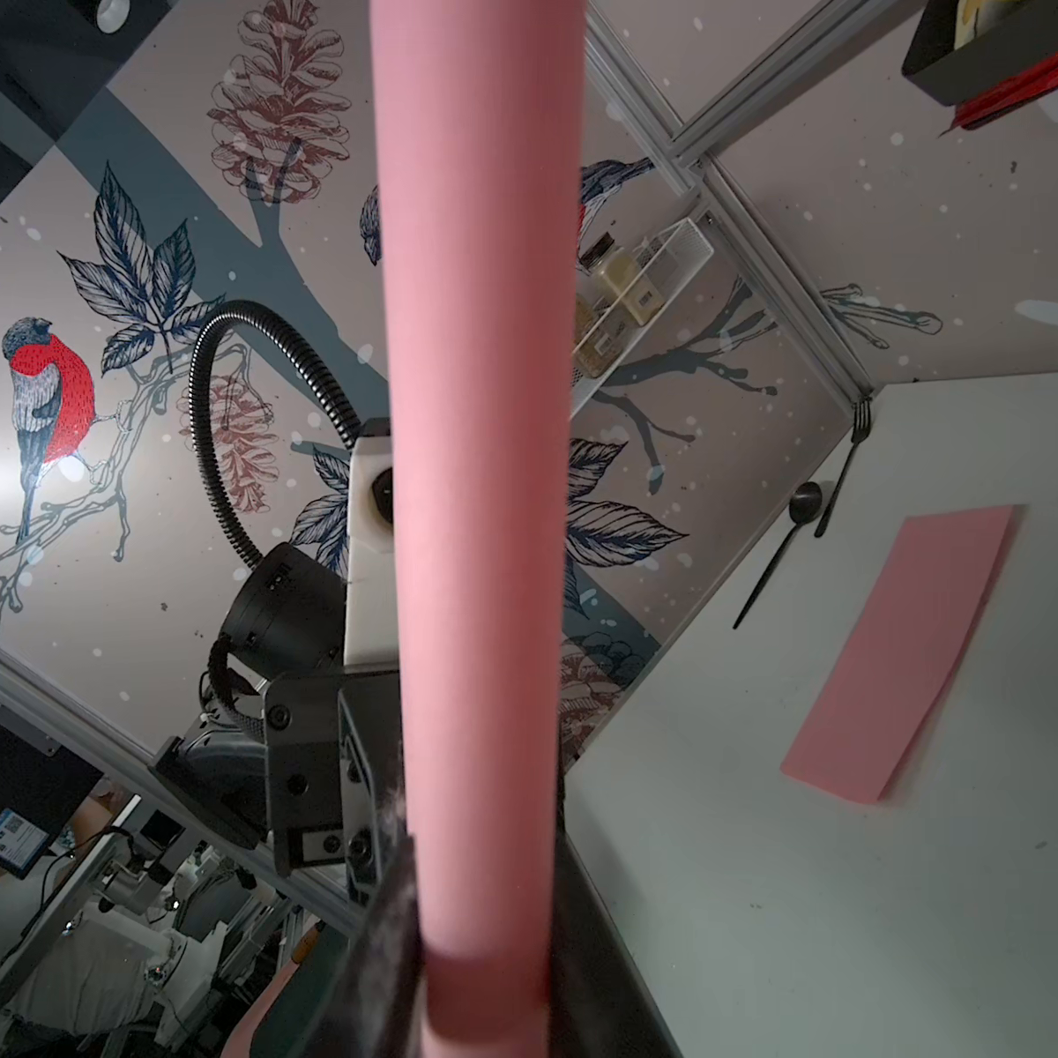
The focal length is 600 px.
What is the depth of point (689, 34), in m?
0.666
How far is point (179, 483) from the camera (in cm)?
73.7
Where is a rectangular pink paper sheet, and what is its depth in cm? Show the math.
Position in the image: (902, 651)
Edges: (830, 793), (972, 510)
Size in the image = √((972 − 830)² + (793 − 510)²) = 317 px
Real size ≈ 30.1 cm
Depth = focal length × real size ÷ size in the image = 600 × 30.1 ÷ 317 = 57.0 cm
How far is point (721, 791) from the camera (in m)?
0.597
